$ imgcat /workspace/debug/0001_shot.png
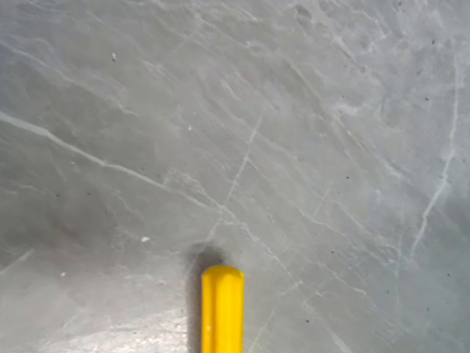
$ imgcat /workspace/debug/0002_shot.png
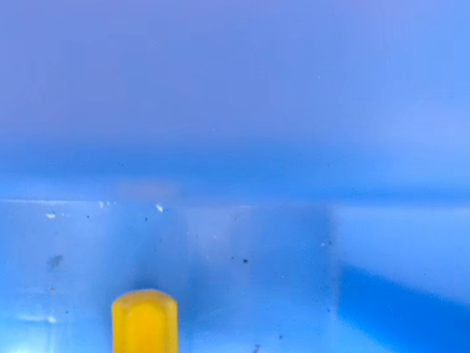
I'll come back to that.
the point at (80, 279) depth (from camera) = 4.8 inches
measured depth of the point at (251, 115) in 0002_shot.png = 5.5 inches
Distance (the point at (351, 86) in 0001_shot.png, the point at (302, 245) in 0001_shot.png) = 2.7 inches
